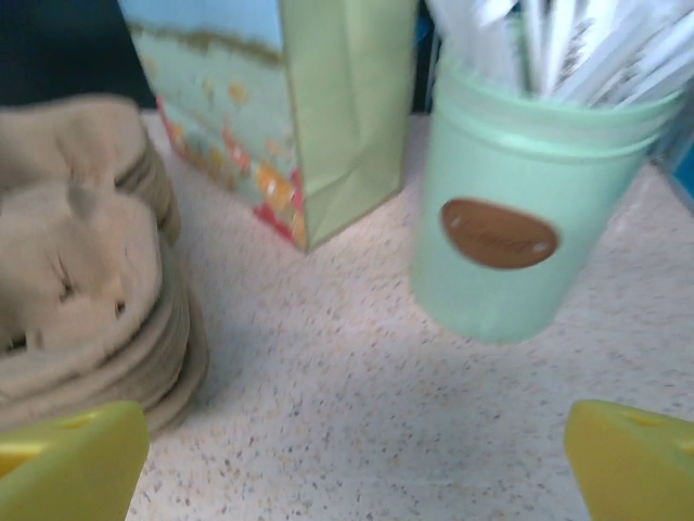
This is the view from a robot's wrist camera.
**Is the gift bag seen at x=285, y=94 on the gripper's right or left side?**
Left.

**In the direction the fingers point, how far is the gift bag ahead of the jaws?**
18.1 centimeters.

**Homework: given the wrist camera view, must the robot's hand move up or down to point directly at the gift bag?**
Up.

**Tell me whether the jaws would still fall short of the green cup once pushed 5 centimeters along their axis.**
Yep.

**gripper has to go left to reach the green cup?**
Nope.

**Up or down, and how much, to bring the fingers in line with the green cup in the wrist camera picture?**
Up 2.6 centimeters.

